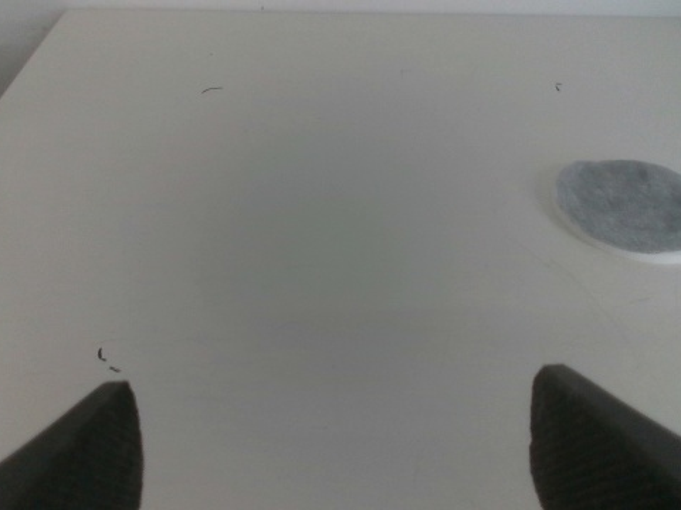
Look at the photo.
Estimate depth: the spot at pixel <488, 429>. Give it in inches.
About 10.0 in from the camera.
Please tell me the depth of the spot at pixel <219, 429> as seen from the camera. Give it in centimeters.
Around 24.9 cm.
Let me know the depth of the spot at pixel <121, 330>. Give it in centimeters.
It's 28.7 cm away.
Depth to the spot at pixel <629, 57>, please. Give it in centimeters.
Estimated at 53.2 cm.
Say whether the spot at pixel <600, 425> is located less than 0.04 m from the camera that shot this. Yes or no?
No
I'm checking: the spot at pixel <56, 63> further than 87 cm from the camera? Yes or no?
No
